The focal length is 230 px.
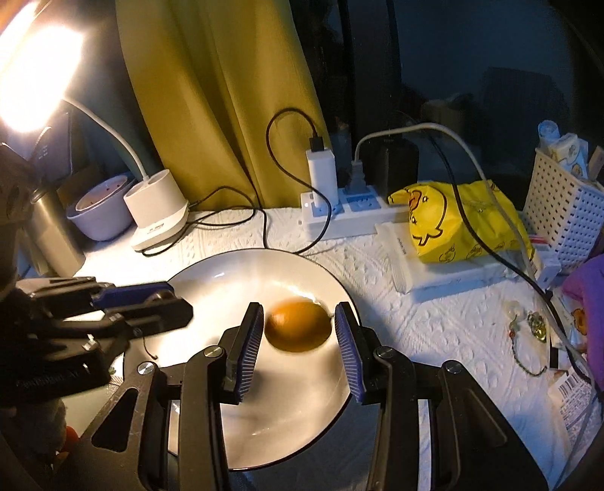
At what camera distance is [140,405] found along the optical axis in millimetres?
45

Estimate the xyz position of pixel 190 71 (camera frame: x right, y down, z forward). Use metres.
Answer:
(-0.121, -0.196, 0.185)

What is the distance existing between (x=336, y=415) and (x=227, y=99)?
1.021 feet

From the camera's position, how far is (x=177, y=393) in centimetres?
6.2

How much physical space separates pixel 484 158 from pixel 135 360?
0.583 metres

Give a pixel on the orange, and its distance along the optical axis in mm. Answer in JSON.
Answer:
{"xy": [298, 326], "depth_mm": 111}

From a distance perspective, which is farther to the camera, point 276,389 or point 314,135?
point 314,135

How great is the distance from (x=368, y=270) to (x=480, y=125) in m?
0.375

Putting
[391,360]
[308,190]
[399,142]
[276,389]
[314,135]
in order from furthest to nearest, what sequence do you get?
[308,190] → [314,135] → [399,142] → [276,389] → [391,360]

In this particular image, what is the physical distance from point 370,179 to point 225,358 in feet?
0.808

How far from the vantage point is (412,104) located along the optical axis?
0.938 feet

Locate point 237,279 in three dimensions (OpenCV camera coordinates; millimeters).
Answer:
(-55, 28, 201)

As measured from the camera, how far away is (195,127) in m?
0.247

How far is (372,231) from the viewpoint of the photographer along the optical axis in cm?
24.2

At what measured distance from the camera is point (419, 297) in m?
0.173

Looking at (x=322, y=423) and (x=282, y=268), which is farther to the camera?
(x=282, y=268)

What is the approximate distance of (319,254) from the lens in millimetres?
232

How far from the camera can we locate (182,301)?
12.4 cm
